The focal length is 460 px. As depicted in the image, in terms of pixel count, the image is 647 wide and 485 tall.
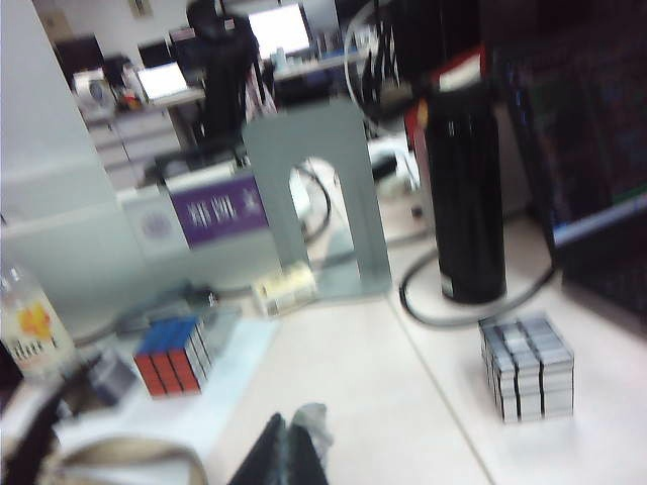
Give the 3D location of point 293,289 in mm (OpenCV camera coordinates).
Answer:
(-46, 63, 596)

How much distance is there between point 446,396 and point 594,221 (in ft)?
0.89

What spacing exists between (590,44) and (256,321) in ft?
1.66

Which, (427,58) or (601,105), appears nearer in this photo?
(601,105)

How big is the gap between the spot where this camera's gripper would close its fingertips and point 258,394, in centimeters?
40.2

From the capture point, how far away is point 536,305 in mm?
506

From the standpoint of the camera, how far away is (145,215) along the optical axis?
1.973ft

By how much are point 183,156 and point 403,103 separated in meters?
0.52

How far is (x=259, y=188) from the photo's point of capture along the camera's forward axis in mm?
600

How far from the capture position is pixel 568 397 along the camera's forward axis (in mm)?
369

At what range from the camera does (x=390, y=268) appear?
647 millimetres

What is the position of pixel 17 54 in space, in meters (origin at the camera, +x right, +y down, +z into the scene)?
(-0.423, -0.254, 0.623)

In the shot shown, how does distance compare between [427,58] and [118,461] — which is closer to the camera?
[118,461]

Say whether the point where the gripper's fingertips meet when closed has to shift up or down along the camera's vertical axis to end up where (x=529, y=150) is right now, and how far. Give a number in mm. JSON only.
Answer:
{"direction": "up", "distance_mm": 135}

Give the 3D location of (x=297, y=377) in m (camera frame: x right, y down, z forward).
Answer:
(-0.033, 0.143, 0.483)

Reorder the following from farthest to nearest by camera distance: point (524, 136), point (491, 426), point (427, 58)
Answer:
point (427, 58) → point (524, 136) → point (491, 426)

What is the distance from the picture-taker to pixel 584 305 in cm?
49.0

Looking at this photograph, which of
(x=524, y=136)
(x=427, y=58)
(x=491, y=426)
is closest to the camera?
(x=491, y=426)

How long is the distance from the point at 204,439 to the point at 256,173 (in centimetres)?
31.5

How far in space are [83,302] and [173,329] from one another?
22.3 cm

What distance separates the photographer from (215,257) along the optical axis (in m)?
0.64

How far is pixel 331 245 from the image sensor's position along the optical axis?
749mm

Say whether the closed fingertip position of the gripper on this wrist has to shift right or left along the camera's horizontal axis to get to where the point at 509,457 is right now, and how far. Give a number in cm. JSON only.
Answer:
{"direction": "right", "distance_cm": 14.7}

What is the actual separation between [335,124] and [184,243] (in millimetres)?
260

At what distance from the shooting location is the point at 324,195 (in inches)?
37.69

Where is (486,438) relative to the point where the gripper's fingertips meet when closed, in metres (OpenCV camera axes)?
(0.136, 0.122, 0.277)

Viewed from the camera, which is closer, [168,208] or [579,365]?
[579,365]
